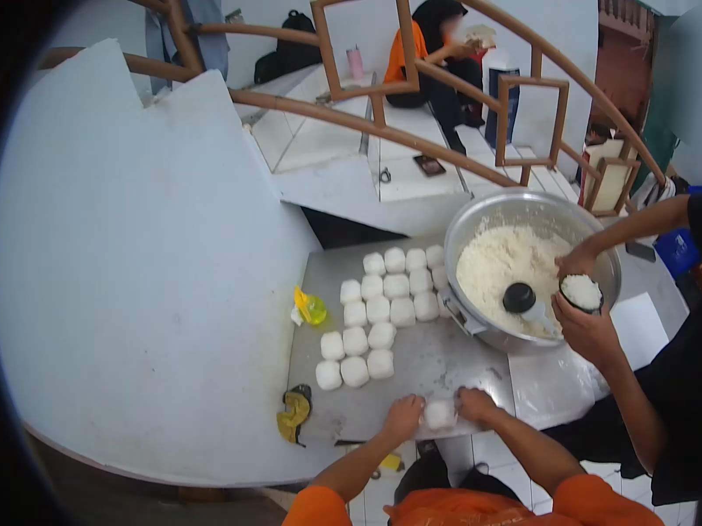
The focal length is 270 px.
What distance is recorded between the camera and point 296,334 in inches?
35.60

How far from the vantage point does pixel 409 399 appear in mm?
592

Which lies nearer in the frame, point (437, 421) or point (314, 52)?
point (437, 421)

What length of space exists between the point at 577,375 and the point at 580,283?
0.39 metres

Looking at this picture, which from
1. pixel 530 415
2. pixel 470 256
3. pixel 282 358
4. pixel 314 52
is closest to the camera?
pixel 530 415

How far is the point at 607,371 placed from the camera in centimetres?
26.1

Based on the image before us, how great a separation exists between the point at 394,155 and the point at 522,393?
3.279ft

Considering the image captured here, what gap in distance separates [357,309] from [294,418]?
1.311 ft

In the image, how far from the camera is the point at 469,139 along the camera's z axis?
1289mm

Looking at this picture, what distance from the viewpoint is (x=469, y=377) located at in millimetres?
643

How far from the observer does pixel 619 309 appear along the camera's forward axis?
59.8 centimetres

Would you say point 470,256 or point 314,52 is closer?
point 470,256

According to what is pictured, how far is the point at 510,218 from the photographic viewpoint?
72.9 centimetres

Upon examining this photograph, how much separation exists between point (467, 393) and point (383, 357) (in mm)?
255

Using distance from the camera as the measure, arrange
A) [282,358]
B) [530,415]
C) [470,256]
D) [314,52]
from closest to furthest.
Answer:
[530,415] < [470,256] < [282,358] < [314,52]

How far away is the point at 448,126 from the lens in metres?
1.23

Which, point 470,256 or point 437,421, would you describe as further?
point 470,256

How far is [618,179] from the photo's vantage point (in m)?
0.69

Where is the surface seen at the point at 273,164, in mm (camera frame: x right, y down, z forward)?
(-265, -319, 822)

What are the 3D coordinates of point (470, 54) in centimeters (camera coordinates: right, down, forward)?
(58.9, -117.1, 104.5)

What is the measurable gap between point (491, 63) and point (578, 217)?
1.27 metres

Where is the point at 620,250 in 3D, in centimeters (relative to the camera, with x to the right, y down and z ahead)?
(103.6, -5.0, 64.9)

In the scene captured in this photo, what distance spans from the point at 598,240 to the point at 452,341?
501 mm
